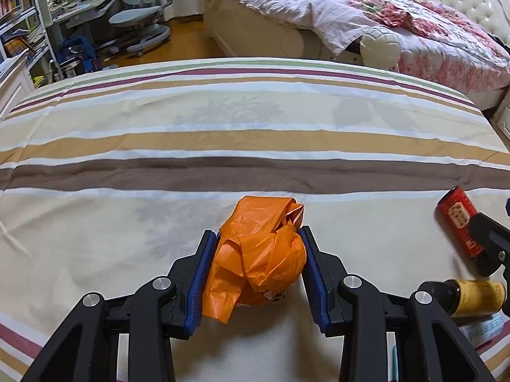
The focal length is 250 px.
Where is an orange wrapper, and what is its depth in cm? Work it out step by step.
Location: (260, 254)
Opposite edges: (216, 249), (301, 271)
Size in the image = sqrt((301 - 216)^2 + (271 - 249)^2) = 88 px
Real size: about 3.4 cm
Distance = focal length * real size / size in the image = 250 * 3.4 / 88 = 9.7 cm
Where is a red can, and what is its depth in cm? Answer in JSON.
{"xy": [455, 206], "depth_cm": 12.6}
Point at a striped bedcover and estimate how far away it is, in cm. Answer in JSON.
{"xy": [103, 180], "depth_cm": 15.7}
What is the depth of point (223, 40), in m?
1.561
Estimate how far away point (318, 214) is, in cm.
14.5
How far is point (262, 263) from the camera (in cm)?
8.5
